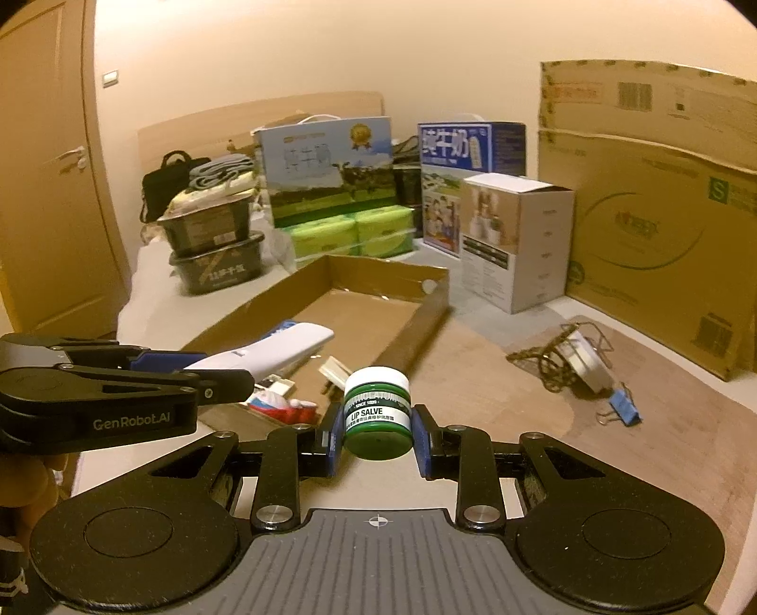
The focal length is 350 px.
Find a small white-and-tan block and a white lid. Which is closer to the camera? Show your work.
Small white-and-tan block: pixel (333, 372), depth ≈ 33.6 cm
White lid: pixel (378, 378), depth ≈ 13.7 cm
Depths: 13.7 < 33.6
Answer: white lid
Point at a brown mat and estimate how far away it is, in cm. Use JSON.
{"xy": [663, 426], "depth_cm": 26.9}
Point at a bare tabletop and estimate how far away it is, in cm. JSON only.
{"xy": [473, 378], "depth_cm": 37.6}
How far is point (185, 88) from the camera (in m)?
1.21
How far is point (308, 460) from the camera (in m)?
0.09
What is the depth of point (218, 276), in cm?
63.6
